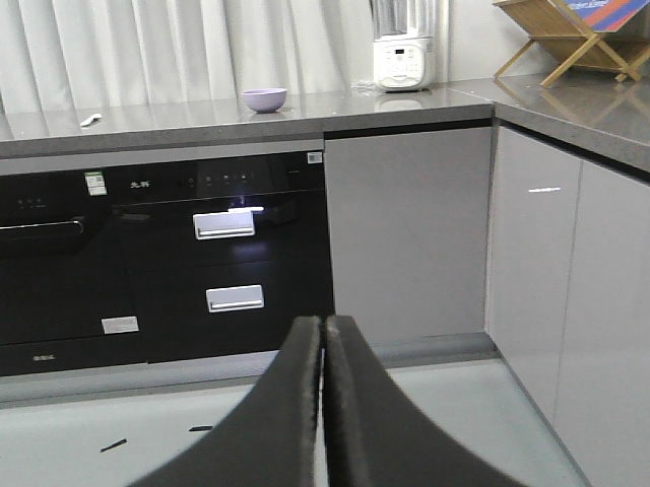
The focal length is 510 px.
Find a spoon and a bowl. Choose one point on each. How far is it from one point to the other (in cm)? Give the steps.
Spoon: at (89, 120), depth: about 149.6 cm
Bowl: at (264, 98), depth: about 141.4 cm
Offset across the image: about 52.3 cm
Depth offset = 149.6 - 141.4 = 8.2 cm
Total distance = sqrt(offset across the image^2 + depth offset^2) = sqrt(52.3^2 + 8.2^2) = 52.9 cm
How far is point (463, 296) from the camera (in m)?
1.558
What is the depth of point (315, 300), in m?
1.537
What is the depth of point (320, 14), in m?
1.817
